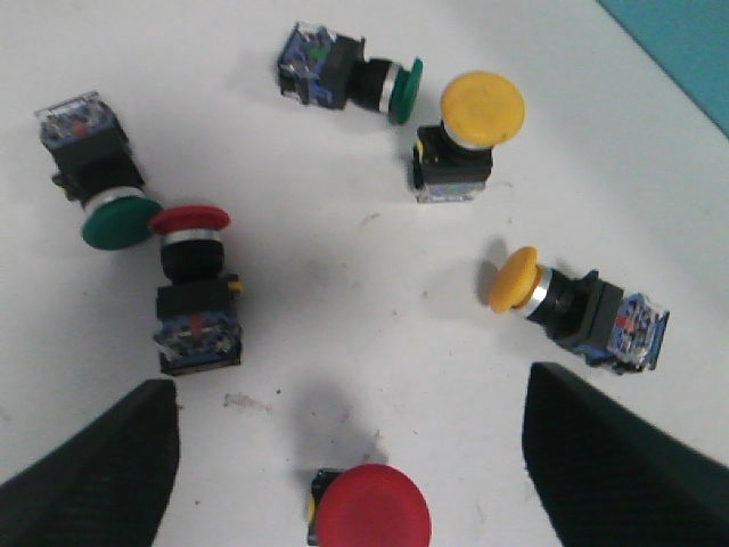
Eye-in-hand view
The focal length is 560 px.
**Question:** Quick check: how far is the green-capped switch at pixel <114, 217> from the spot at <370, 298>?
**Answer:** Around 13.1 cm

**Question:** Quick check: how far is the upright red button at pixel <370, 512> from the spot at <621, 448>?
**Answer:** Around 13.6 cm

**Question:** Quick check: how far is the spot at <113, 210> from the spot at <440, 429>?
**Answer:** Around 18.7 cm

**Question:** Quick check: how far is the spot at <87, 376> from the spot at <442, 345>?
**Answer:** Around 17.2 cm

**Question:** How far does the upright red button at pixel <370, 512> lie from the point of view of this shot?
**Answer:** Around 19.3 cm

